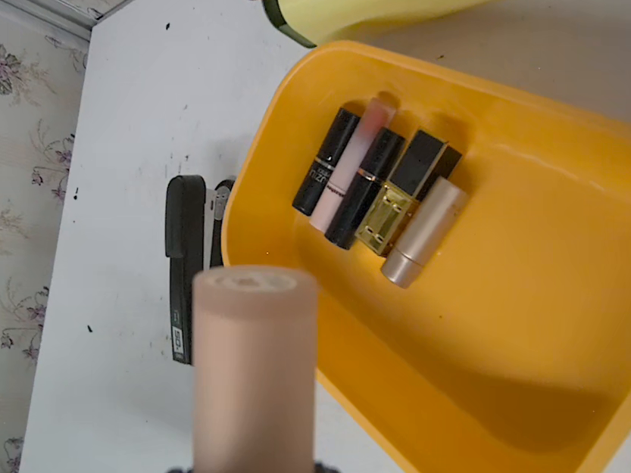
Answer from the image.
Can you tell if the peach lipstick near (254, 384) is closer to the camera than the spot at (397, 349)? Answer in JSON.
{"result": true}
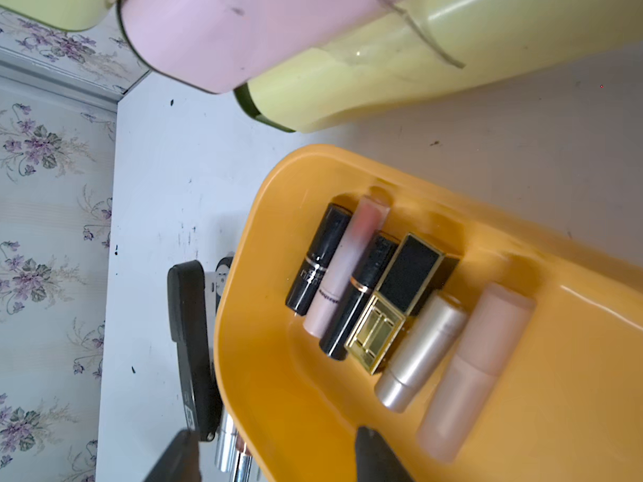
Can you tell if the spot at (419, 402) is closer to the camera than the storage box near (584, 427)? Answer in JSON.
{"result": false}
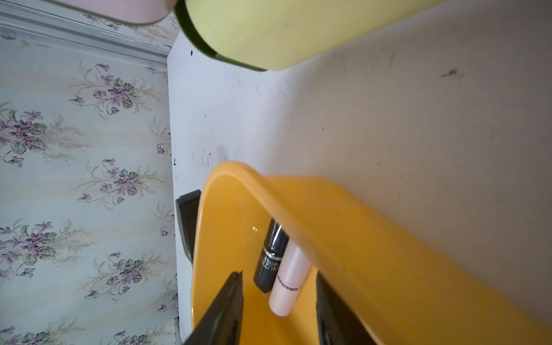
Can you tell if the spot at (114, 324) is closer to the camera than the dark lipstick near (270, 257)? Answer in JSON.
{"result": false}
